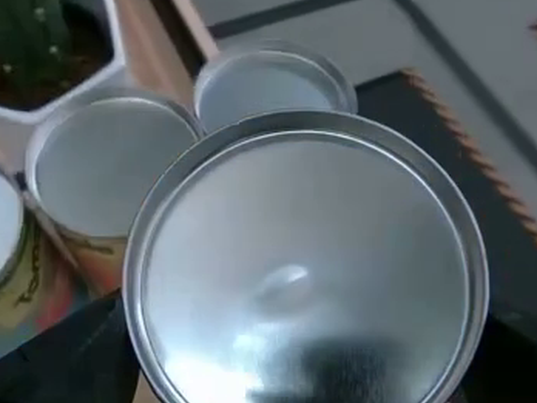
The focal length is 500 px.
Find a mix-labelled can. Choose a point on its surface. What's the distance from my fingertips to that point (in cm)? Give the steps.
Where the fingertips would meet: at (310, 314), depth ≈ 10.9 cm
Mix-labelled can: at (104, 147), depth ≈ 19.3 cm
Ahead = object depth - fingertip depth = 19.3 - 10.9 = 8.4 cm
Right of the fingertips ≈ -7.1 cm
Down from the fingertips ≈ -5.0 cm
Straight-line distance = √(ahead² + right² + down²) = √(8.4² + (-7.1)² + (-5.0)²) = 12.1 cm
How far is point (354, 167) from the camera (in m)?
0.101
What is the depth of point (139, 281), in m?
0.094
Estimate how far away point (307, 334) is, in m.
0.096
